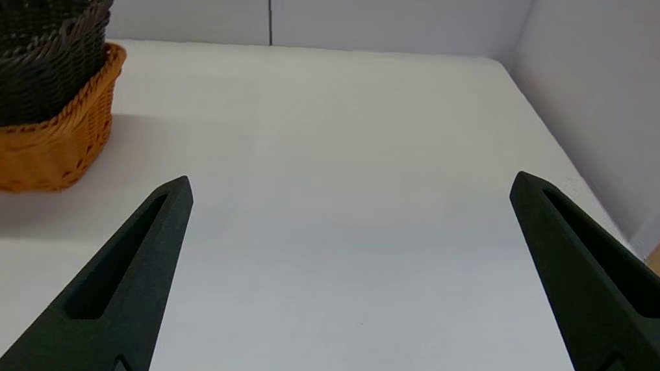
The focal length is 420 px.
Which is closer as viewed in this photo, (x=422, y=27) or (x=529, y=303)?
(x=529, y=303)

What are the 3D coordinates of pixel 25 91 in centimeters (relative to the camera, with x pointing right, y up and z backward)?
(-26.2, 8.0, -35.0)

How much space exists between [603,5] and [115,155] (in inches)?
25.07

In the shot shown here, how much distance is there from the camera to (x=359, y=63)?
74.4 cm

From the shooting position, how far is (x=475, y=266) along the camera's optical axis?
1.313 ft

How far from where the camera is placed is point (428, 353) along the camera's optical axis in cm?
32.6

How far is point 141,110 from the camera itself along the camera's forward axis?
0.59 meters

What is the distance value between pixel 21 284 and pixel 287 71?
1.615 ft

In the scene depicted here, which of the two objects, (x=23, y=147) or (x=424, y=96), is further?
(x=424, y=96)

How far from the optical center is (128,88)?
64.1 centimetres

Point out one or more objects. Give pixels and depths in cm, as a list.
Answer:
- wall (623,86): 50.4 cm

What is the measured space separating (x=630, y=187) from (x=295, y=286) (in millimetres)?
391

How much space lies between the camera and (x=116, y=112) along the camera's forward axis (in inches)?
23.00

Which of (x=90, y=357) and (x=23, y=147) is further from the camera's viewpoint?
(x=23, y=147)

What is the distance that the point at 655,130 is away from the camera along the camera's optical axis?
45.2 cm

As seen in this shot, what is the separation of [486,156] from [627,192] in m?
0.15

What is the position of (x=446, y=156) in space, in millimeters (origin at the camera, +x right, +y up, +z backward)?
(148, 36, -543)

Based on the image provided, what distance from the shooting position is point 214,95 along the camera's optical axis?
2.076 ft
